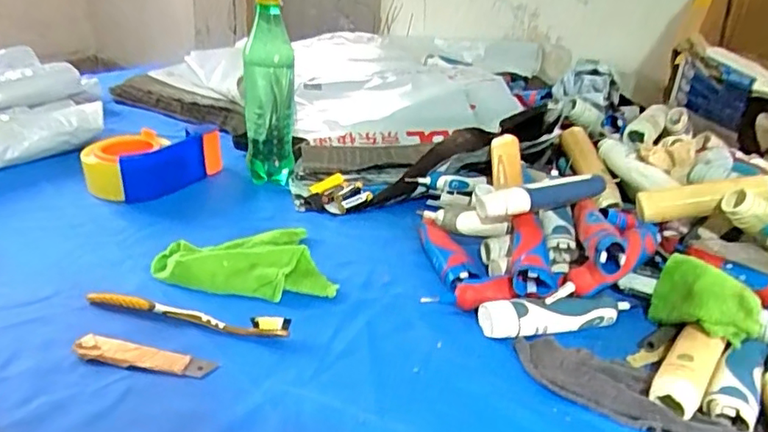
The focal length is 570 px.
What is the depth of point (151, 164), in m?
0.70
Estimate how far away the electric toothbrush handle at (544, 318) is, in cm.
51.4
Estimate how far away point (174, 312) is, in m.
0.49
